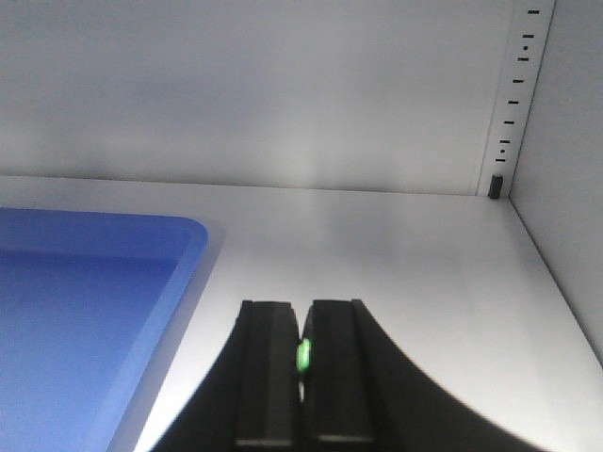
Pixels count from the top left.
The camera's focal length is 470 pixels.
- Euclidean pixel (408,300)–pixel (313,329) (m): 0.27
- sensor-to-pixel (179,418) distance (m): 0.07
- extra camera distance pixel (24,147) compared to pixel (283,379) (m): 0.45
- pixel (29,148) camera range (m): 0.54
- nearest pick (pixel (313,329), pixel (408,300)): pixel (313,329)
- pixel (211,152) observed depth (m): 0.51
